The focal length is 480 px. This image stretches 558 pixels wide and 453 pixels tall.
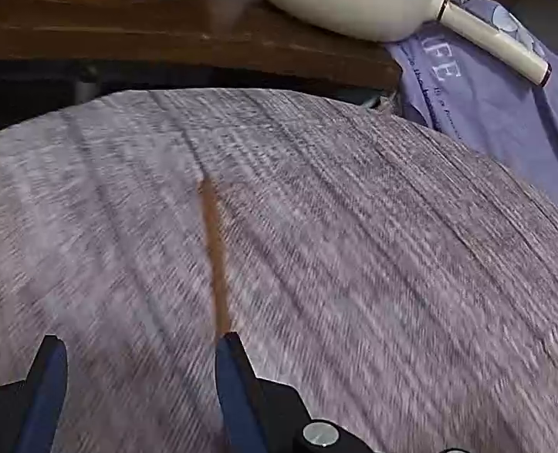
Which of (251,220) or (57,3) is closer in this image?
(251,220)

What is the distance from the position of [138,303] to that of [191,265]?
0.129 ft

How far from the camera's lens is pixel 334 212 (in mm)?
324

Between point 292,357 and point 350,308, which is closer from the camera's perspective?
point 292,357

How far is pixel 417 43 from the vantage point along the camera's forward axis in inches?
24.94

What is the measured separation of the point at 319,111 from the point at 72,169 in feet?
0.767

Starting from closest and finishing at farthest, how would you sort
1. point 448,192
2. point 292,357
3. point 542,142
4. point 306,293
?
point 292,357 < point 306,293 < point 448,192 < point 542,142

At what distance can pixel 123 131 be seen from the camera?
308 millimetres

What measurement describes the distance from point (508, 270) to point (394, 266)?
0.117 metres

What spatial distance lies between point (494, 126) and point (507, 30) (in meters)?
0.143

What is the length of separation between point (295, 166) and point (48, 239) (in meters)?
0.187

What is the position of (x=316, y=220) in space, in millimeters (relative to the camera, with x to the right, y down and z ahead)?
(25, -4, 312)

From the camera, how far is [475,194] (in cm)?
40.9

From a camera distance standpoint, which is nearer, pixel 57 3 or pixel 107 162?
pixel 107 162

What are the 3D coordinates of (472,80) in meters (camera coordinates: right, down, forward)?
(0.290, -0.201, 0.620)

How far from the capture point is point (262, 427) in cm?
8.3

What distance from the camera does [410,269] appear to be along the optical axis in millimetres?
309

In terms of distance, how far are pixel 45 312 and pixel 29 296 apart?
0.012m

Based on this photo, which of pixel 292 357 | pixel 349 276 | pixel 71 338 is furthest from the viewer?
pixel 349 276

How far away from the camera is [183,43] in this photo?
0.483m

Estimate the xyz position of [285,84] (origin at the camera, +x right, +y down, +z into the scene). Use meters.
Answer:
(0.013, -0.177, 0.579)

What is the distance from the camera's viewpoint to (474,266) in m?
0.334

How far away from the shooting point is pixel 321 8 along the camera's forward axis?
0.551 meters
